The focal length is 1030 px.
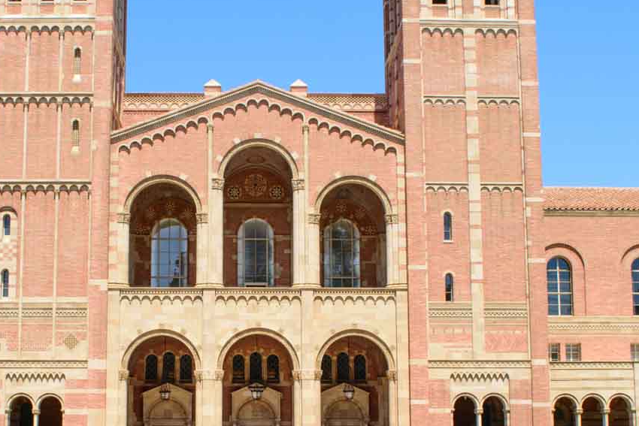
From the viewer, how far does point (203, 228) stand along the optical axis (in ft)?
152

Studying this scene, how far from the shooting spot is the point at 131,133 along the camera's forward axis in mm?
46846

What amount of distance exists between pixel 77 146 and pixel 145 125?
10.6 feet

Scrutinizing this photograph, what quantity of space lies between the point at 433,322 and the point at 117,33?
2102cm

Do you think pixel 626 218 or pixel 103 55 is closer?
pixel 103 55

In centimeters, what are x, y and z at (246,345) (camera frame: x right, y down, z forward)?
(-336, 613, 4750)

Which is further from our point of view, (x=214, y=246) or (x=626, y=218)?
(x=626, y=218)

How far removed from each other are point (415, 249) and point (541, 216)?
6.06 meters

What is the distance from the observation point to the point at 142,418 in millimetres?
48126

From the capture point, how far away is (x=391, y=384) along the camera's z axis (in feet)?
150

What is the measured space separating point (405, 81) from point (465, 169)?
4927 mm

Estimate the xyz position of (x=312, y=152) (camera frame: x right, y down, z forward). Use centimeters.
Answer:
(-35, -276, 4775)

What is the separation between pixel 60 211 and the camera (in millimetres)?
45610

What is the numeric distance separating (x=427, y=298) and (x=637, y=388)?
41.7ft

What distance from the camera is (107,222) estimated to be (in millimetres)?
45648

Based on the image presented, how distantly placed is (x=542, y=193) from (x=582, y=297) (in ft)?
31.2

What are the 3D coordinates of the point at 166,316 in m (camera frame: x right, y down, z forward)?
(-6.78, 4.59, 45.29)

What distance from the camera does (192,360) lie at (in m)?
46.1

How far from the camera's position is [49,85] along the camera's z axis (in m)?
47.1

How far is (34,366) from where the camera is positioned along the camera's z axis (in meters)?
44.0
